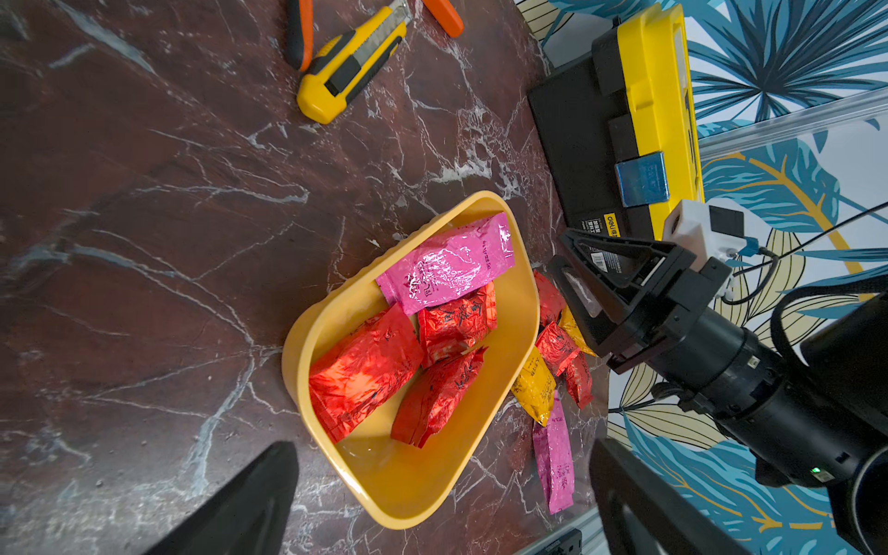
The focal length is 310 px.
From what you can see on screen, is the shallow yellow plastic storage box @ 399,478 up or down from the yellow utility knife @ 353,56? Down.
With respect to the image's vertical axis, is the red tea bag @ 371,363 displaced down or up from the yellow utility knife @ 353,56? Down.
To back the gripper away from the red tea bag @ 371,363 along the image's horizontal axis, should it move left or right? Right.
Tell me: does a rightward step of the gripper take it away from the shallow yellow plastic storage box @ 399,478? Yes.
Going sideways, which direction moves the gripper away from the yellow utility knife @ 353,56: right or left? Right.
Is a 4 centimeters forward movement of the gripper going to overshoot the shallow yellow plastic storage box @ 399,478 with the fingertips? No.
